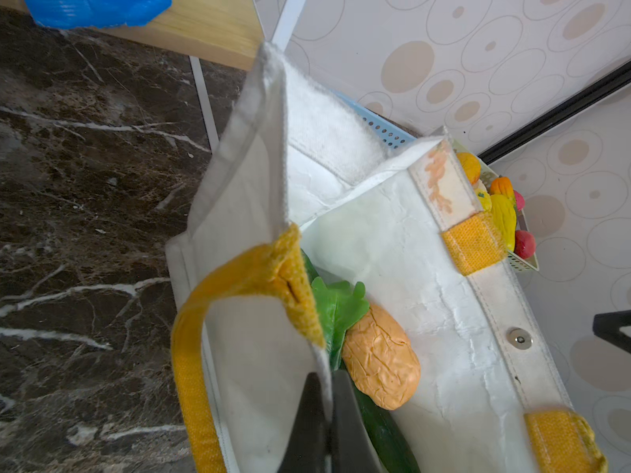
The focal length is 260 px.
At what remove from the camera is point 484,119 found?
66.8cm

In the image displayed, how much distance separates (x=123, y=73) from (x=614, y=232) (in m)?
0.939

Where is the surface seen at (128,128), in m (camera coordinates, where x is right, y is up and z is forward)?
(-0.203, 0.111, 0.296)

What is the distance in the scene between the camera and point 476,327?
0.222m

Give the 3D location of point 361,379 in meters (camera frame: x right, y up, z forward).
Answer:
(0.041, -0.118, 0.231)

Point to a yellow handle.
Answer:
[195,328]

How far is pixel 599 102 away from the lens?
59.9cm

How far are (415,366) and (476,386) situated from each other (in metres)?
0.054

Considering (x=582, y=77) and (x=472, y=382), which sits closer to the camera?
(x=472, y=382)

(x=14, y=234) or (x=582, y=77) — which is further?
(x=582, y=77)

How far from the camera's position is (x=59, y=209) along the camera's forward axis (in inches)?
9.49

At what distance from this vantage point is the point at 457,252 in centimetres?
21.0

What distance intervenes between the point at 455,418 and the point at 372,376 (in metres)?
0.087

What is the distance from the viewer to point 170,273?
0.259 metres

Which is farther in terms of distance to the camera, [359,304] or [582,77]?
[582,77]

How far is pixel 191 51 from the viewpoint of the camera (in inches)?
6.97

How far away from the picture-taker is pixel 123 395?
22.0 centimetres

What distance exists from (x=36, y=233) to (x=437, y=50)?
0.631 metres
